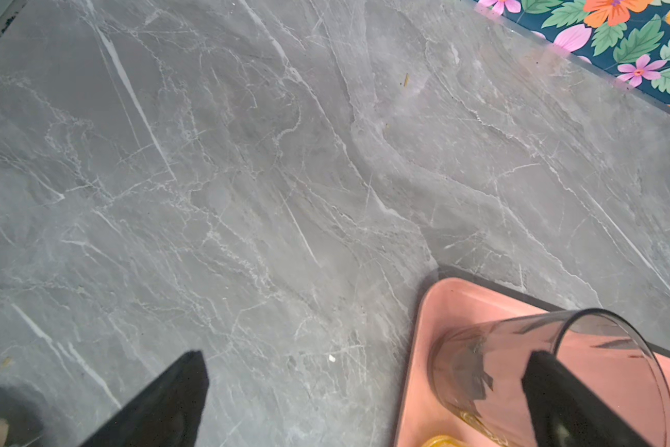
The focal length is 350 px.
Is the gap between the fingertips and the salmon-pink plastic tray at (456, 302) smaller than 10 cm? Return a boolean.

False

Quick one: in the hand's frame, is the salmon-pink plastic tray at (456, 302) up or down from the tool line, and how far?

15.0 cm down

